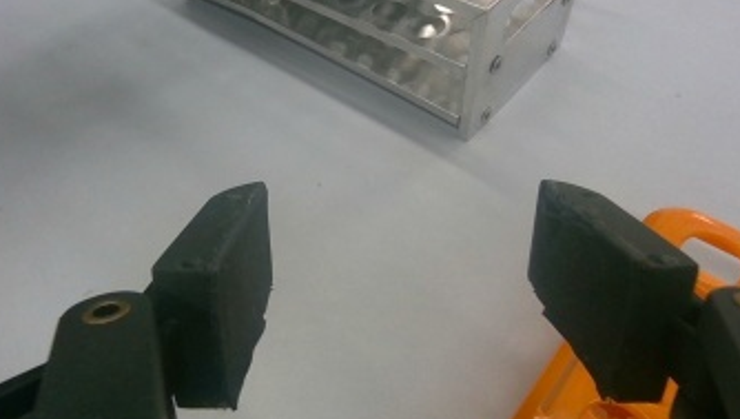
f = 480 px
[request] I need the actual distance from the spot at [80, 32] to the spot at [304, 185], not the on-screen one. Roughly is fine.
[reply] Approx. 22 cm.
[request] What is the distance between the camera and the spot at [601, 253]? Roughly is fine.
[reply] Approx. 8 cm.
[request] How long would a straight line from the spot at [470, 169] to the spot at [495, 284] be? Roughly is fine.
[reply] Approx. 6 cm.
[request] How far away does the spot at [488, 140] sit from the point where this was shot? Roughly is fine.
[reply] Approx. 25 cm.
